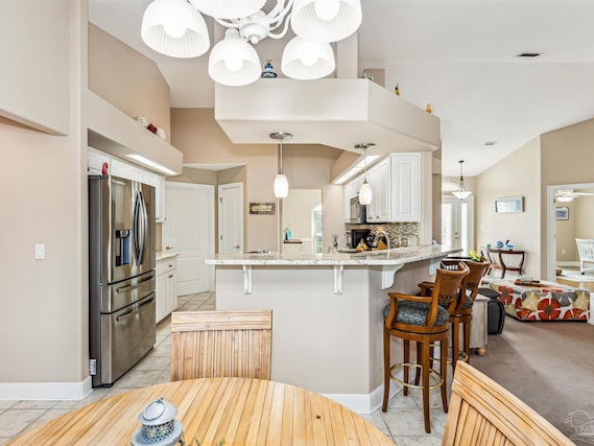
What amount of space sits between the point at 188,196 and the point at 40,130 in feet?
12.3

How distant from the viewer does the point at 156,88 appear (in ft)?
14.8

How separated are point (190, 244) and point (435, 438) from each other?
16.6 ft

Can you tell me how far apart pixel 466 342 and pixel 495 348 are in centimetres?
107

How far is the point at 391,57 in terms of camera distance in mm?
3638

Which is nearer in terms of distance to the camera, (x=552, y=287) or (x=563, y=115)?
(x=552, y=287)

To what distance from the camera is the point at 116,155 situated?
3.73 meters

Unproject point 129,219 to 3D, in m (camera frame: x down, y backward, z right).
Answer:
(-0.03, -2.95, -1.50)

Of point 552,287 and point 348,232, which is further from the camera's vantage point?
point 348,232

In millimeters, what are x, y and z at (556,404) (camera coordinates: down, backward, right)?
(1365, -2531, 1951)

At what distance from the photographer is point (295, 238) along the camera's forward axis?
9.81 meters

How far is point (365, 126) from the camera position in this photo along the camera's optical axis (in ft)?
9.00

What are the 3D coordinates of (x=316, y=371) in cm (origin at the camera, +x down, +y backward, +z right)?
(111, -248, 15)

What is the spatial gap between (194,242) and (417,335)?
4.85m

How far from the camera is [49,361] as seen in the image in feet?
8.31

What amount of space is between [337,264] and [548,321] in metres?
4.02

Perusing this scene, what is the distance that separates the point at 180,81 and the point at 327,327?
4.18m

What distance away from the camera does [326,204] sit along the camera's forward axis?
704 cm

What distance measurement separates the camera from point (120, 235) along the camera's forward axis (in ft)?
9.25

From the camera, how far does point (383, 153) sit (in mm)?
3828

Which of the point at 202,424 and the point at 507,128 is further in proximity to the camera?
the point at 507,128

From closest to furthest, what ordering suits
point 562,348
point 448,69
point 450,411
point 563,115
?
point 450,411 → point 562,348 → point 448,69 → point 563,115

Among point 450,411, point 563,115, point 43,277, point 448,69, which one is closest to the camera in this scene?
point 450,411
